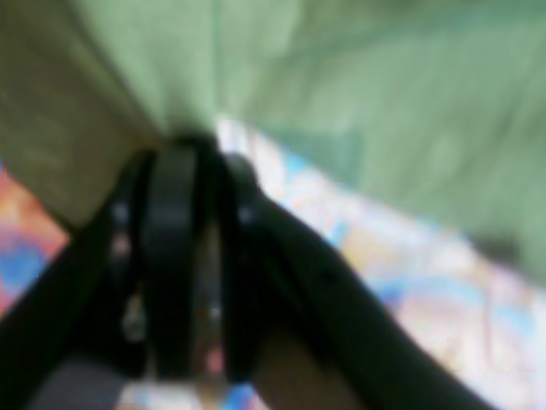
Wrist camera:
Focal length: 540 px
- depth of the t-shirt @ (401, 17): 11 cm
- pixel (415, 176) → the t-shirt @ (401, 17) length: 3 cm
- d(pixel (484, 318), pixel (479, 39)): 6 cm
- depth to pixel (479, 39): 11 cm
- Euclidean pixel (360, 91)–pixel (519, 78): 3 cm
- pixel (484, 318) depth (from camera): 14 cm
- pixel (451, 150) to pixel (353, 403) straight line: 7 cm
